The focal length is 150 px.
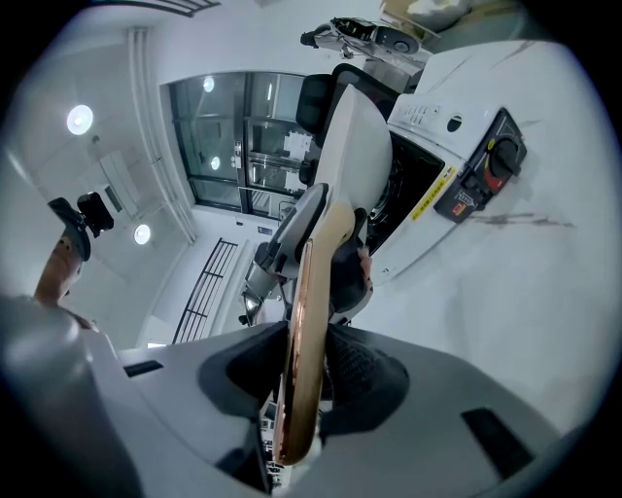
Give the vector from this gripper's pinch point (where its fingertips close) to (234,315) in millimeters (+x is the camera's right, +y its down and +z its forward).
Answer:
(-2038, 1724, 3580)

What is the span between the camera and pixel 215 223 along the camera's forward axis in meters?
4.22

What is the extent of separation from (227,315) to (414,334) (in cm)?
424.8

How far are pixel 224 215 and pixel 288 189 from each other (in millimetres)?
2095

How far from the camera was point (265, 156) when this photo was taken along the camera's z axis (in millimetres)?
2803

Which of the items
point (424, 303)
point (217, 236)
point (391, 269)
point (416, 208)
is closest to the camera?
point (416, 208)

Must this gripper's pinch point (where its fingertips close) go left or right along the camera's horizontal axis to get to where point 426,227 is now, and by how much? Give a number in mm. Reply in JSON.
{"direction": "right", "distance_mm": 162}

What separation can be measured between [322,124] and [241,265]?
4351 millimetres

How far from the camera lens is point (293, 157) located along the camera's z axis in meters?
2.79

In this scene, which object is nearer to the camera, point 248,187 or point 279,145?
point 279,145

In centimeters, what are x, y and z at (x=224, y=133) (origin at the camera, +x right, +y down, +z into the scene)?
(-181.9, -258.3, 241.9)

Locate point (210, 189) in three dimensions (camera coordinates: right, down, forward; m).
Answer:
(-2.853, -1.855, 3.654)

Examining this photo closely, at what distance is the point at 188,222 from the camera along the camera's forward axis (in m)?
3.93

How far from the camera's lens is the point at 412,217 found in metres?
0.16

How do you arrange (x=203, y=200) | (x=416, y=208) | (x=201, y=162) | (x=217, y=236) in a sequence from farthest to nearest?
(x=217, y=236) → (x=203, y=200) → (x=201, y=162) → (x=416, y=208)

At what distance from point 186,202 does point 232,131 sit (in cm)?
264.2

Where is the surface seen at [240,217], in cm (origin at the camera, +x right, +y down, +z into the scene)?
(-197.5, -102.8, 403.6)

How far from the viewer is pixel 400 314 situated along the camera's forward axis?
22.4 centimetres

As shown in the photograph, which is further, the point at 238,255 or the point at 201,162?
the point at 238,255

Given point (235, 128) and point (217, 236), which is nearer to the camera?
point (235, 128)

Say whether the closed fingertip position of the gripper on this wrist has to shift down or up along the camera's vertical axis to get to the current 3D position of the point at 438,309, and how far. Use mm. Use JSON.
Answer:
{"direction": "down", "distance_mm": 27}

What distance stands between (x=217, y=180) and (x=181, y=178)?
106.3cm

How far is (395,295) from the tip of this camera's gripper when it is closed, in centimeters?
23.3

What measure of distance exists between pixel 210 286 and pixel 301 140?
4.47m

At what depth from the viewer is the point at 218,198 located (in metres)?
3.94

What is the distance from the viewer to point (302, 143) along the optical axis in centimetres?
252.7

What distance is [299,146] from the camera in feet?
8.48
